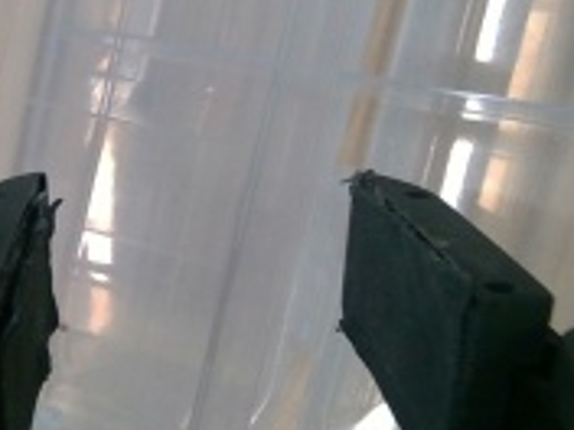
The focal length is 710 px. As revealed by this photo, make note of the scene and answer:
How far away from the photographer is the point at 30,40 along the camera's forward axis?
1.145ft

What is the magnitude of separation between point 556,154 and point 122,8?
0.20 m

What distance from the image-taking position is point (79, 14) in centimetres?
33.8

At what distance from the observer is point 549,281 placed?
0.28 meters

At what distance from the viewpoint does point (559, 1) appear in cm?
27.2

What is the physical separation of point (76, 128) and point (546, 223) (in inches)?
8.20

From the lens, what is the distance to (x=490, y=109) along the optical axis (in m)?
0.28

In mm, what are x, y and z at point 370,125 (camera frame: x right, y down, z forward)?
(31, -36, 294)

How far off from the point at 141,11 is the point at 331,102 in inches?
4.05

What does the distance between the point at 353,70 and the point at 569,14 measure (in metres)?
0.07

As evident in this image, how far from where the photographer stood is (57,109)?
344 mm

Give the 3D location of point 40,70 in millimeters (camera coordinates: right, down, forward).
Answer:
(-126, -75, 347)

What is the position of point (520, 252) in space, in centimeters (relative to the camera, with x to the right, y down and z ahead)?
(8.1, 1.3, 27.8)

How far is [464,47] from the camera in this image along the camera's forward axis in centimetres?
28.2

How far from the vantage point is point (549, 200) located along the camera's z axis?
10.82 inches

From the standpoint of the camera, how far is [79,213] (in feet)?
1.12
